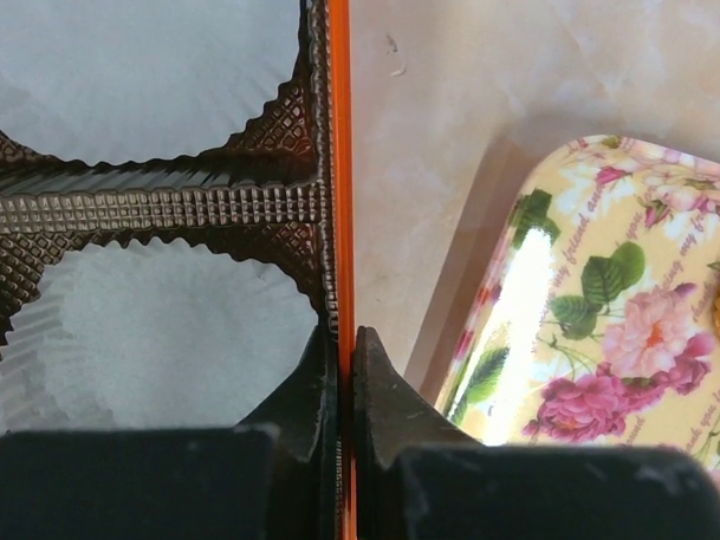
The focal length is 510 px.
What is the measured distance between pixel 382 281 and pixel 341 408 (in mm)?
77

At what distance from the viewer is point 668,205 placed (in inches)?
6.42

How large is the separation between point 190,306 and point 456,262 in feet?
0.276

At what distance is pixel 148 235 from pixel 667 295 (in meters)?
0.165

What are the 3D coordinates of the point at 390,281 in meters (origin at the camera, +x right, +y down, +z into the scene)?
(0.010, 0.004, 0.168)

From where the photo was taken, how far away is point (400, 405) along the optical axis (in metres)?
0.089

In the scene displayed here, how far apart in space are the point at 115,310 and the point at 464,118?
0.117 m

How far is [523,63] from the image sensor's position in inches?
5.88

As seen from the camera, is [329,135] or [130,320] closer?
[329,135]

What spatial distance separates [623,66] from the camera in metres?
0.152

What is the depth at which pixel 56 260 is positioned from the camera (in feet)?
0.455

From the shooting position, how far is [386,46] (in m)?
0.146

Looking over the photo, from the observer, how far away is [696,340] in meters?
0.177

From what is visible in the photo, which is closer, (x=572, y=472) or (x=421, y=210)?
(x=572, y=472)

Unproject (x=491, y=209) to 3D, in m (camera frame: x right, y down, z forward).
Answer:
(0.042, -0.019, 0.163)

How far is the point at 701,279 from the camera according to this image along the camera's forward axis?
0.171m

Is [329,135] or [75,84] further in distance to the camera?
[75,84]

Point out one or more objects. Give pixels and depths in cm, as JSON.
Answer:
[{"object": "floral tray", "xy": [596, 331], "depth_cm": 17.5}, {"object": "orange box", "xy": [341, 167], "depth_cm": 10.3}]
